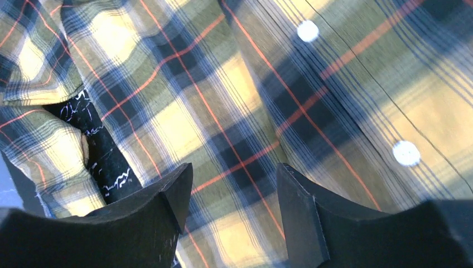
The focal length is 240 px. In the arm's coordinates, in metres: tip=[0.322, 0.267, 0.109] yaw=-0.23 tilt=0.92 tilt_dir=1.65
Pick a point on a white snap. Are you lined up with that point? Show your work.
White snap: pixel (406, 153)
Where the gripper would land if it went straight down: (260, 153)
Gap right in the picture ≈ 0.104 m
Gap up in the picture ≈ 0.008 m
Picture right, in the arm's axes = (cos(yaw), sin(yaw)) = (cos(-0.23), sin(-0.23)) = (0.974, -0.228)
Picture up, in the arm's axes = (-sin(yaw), cos(yaw)) = (0.228, 0.974)
Move = gap right × picture right + gap up × picture up = 0.104 × (0.974, -0.228) + 0.008 × (0.228, 0.974) = (0.103, -0.016) m
New position = tip + move = (0.322, 0.267) + (0.103, -0.016) = (0.425, 0.251) m
Length of the move = √(0.103² + (-0.016)²) = 0.104 m
Lined up (within 0.02 m)? 0.104 ≥ 0.02, so no
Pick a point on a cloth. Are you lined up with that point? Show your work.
Cloth: pixel (228, 97)
Where the gripper would land if it went straight down: (260, 153)
Gap right in the picture ≈ -0.032 m
Gap up in the picture ≈ 0.055 m
Picture right, in the arm's axes = (cos(yaw), sin(yaw)) = (cos(-0.23), sin(-0.23)) = (0.974, -0.228)
Picture up, in the arm's axes = (-sin(yaw), cos(yaw)) = (0.228, 0.974)
Move = gap right × picture right + gap up × picture up = -0.032 × (0.974, -0.228) + 0.055 × (0.228, 0.974) = (-0.019, 0.061) m
New position = tip + move = (0.322, 0.267) + (-0.019, 0.061) = (0.303, 0.328) m
Length of the move = √((-0.019)² + 0.061²) = 0.064 m
Lined up (within 0.02 m)? 0.064 ≥ 0.02, so no
